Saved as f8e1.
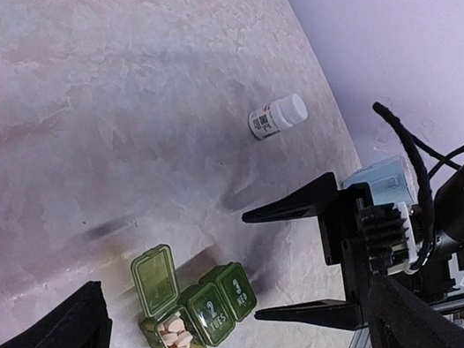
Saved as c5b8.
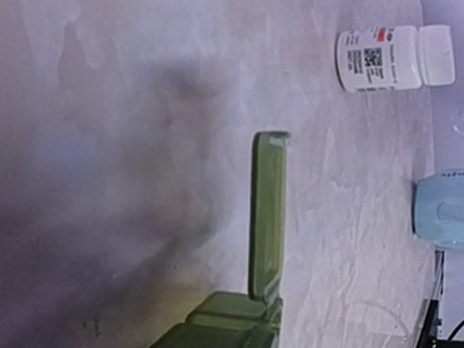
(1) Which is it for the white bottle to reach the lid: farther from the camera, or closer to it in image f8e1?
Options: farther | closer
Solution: closer
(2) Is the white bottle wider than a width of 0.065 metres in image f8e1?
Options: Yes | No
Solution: No
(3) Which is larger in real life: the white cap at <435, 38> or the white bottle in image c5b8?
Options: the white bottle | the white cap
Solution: the white bottle
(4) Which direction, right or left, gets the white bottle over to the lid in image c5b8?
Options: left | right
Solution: left
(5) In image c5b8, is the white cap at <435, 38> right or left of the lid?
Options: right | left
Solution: right
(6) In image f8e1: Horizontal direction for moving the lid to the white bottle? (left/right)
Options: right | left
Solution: right
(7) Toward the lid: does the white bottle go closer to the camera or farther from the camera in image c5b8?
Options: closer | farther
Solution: closer
